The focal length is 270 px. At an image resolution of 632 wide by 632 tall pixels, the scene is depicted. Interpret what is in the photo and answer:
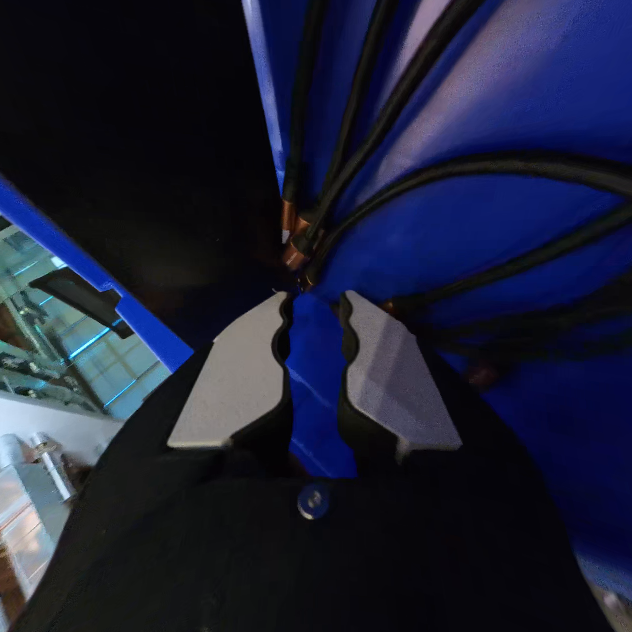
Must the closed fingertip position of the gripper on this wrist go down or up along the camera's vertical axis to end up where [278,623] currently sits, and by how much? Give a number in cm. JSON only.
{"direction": "down", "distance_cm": 5.3}

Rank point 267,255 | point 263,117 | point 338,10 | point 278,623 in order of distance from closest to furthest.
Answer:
point 278,623 → point 338,10 → point 263,117 → point 267,255

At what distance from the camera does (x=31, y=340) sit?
4838 millimetres

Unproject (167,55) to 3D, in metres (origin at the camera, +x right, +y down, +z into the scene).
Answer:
(-0.035, -0.062, 0.063)

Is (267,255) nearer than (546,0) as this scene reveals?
No

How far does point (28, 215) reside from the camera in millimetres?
164

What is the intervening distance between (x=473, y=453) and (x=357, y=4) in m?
0.10

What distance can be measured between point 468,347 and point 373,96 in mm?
91

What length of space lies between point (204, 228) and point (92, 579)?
0.09 meters

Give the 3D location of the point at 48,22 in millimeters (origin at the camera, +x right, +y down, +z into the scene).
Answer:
(-49, -54, 48)

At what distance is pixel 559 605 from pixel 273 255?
134mm

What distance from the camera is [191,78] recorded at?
7.0 cm

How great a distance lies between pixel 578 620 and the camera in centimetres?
3.9

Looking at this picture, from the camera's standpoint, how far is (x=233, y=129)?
8.5 centimetres

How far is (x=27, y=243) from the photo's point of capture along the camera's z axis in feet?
14.17

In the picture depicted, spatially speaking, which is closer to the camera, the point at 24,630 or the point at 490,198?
the point at 24,630

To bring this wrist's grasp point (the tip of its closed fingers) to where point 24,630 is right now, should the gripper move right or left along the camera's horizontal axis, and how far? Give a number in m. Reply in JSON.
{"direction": "left", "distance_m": 0.043}

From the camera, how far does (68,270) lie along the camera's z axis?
821 mm

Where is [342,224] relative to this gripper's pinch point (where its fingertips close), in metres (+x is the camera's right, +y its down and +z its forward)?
(0.010, -0.027, -0.037)

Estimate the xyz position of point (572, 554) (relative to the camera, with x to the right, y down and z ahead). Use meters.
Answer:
(0.044, 0.041, 0.046)

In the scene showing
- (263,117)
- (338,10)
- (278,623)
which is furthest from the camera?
(263,117)

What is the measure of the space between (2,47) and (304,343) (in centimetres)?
14.3

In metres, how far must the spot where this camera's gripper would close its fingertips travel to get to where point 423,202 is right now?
0.07

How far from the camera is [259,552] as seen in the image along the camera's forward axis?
0.140ft

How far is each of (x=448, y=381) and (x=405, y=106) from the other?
75 millimetres

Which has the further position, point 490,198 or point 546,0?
point 490,198

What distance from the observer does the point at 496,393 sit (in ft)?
0.38
